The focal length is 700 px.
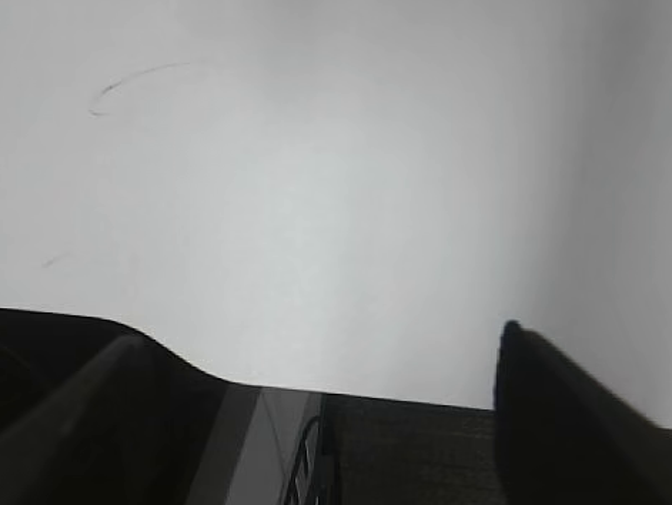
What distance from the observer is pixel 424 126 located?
0.258 m

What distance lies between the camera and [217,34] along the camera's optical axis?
250 mm

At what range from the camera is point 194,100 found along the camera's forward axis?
0.259m

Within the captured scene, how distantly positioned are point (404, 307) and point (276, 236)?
0.195ft

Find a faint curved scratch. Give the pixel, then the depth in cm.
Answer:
(110, 87), 25.9 cm

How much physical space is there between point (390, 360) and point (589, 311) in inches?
3.23

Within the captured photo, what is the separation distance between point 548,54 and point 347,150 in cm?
7.9

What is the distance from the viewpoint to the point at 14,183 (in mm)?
274

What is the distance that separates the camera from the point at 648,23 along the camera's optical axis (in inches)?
9.51

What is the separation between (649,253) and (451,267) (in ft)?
0.245

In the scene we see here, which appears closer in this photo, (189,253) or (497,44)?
(497,44)

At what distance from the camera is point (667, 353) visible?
28.5 centimetres

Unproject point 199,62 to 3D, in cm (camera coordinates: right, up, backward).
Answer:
(-5.0, 7.0, -25.4)

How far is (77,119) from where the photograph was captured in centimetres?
26.3

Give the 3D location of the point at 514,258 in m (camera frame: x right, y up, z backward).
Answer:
(0.070, -0.002, -0.274)

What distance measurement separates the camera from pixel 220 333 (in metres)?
0.292

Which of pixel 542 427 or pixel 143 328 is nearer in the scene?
pixel 542 427

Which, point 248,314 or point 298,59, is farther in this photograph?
point 248,314
